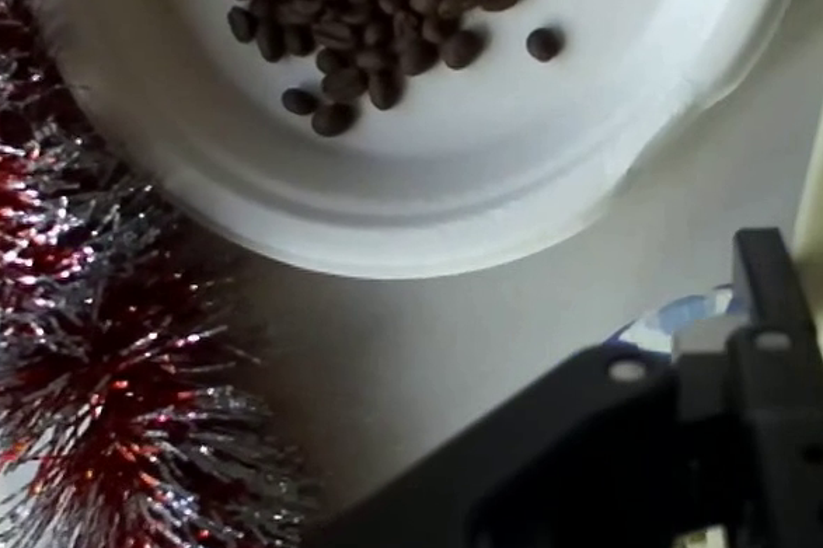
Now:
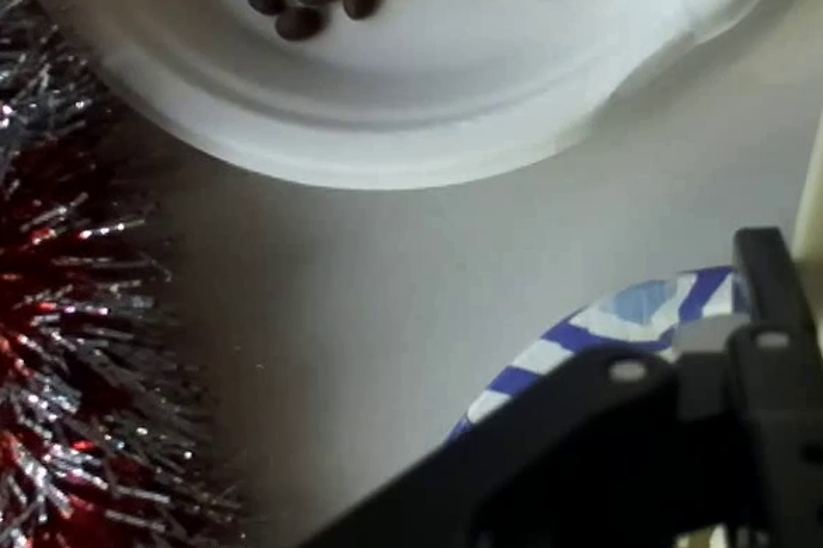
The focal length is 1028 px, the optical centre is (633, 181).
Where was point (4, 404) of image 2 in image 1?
[136, 515]
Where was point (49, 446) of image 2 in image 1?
[180, 546]
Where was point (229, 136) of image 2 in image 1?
[288, 243]
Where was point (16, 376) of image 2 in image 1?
[141, 485]
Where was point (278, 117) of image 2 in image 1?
[327, 219]
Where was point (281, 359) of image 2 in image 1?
[369, 428]
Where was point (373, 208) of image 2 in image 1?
[429, 283]
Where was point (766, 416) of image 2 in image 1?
on the gripper
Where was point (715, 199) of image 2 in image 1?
hidden
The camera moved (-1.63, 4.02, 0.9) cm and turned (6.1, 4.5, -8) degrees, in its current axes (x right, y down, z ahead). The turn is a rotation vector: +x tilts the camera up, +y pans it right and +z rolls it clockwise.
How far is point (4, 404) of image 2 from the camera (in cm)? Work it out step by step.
In image 1: (136, 515)
Lens distortion: small
With the camera's turn undone = (136, 515) rotated by (-6.1, -4.5, 8) degrees = (-44, 573)
Shift in y = 573 - 404 = 169 px
Pixels from centre = 573 - 181 = 392 px
Depth = (focal length * move down - pixels from centre * move ahead) / shift = (1028 * 4.02 - 392 * 0.9) / 169 = (4132.56 - 352.8) / 169 = 3779.76 / 169 = 22.4 cm
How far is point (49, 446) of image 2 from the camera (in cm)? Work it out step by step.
In image 1: (180, 546)
Lens distortion: small
With the camera's turn undone = (180, 546) rotated by (-6.1, -4.5, 8) degrees = (-2, 613)
Shift in y = 613 - 446 = 167 px
Pixels from centre = 613 - 181 = 432 px
Depth = (focal length * move down - pixels from centre * move ahead) / shift = (1028 * 4.02 - 432 * 0.9) / 167 = (4132.56 - 388.8) / 167 = 3743.76 / 167 = 22.4 cm
